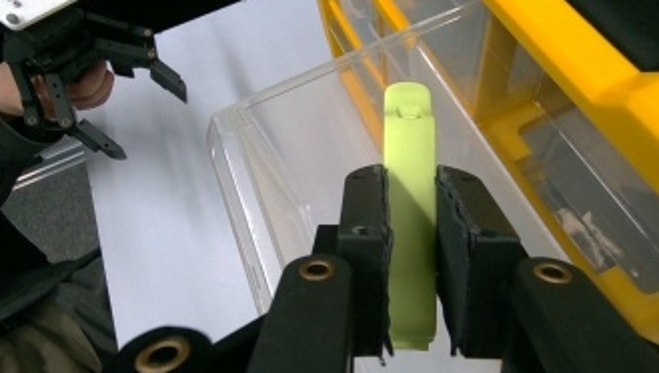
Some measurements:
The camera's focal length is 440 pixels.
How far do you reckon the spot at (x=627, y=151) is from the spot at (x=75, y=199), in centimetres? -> 146.0
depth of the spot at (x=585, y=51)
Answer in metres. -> 0.115
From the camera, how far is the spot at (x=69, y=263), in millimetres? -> 622
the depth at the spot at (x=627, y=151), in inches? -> 4.1
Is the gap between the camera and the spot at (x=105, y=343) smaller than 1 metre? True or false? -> true
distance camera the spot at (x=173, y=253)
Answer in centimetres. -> 46.1
